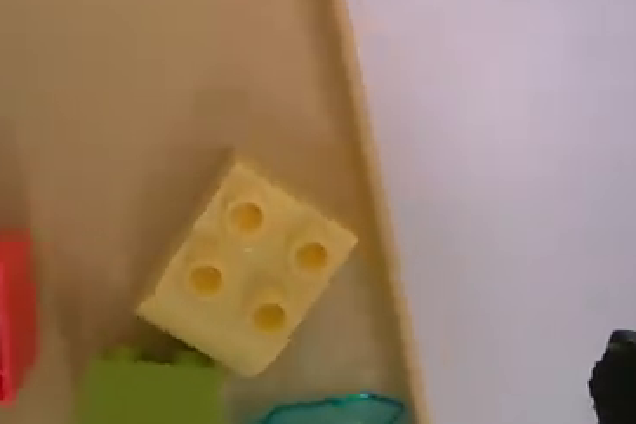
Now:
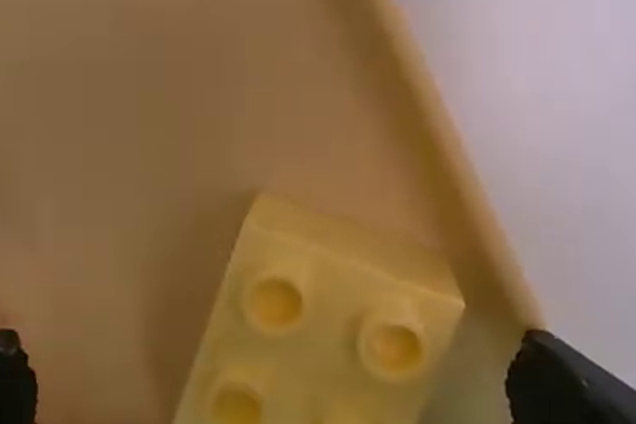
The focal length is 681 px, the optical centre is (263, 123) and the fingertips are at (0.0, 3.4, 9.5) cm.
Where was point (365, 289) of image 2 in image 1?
[303, 219]
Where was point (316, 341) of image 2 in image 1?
[265, 245]
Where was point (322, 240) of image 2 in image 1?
[283, 186]
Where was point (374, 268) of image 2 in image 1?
[312, 208]
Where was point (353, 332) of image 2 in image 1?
[289, 243]
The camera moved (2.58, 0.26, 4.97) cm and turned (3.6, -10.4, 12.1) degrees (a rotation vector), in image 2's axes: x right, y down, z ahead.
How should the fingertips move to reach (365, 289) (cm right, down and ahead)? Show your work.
In image 1: (303, 219)
Lens distortion: small
With the camera's turn undone = (303, 219) rotated by (-3.6, 10.4, -12.1) degrees = (455, 242)
Shift in x = 455 - 365 = 90 px
Pixels from centre = 455 - 263 = 192 px
Depth = (focal length * move right - pixels from centre * move ahead) / shift = (681 * 2.58 - 192 * 4.97) / 90 = (1756.98 - 954.24) / 90 = 802.74 / 90 = 8.9 cm
Right of the camera = (x - centre x) * depth / focal length = (365 - 263) * 8.9 / 681 = 1.3 cm
Down from the camera = (y - centre y) * depth / focal length = (289 - 123) * 8.9 / 681 = 2.2 cm
From the fingertips = (right, down, depth) - fingertips = (1.3, 2.2, 8.9) - (0.0, 3.4, 9.5) = (1.3, -1.2, -0.6) cm
Would closing now pinch that exact spot? maybe
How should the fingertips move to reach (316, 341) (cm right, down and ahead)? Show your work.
In image 1: (265, 245)
Lens distortion: small
With the camera's turn undone = (265, 245) rotated by (-3.6, 10.4, -12.1) degrees = (421, 276)
Shift in x = 421 - 316 = 105 px
Pixels from centre = 421 - 263 = 158 px
Depth = (focal length * move right - pixels from centre * move ahead) / shift = (681 * 2.58 - 158 * 4.97) / 105 = (1756.98 - 785.26) / 105 = 971.72 / 105 = 9.3 cm
Right of the camera = (x - centre x) * depth / focal length = (316 - 263) * 9.3 / 681 = 0.7 cm
Down from the camera = (y - centre y) * depth / focal length = (341 - 123) * 9.3 / 681 = 3.0 cm
From the fingertips = (right, down, depth) - fingertips = (0.7, 3.0, 9.3) - (0.0, 3.4, 9.5) = (0.7, -0.4, -0.2) cm
Would closing now pinch that exact spot? yes
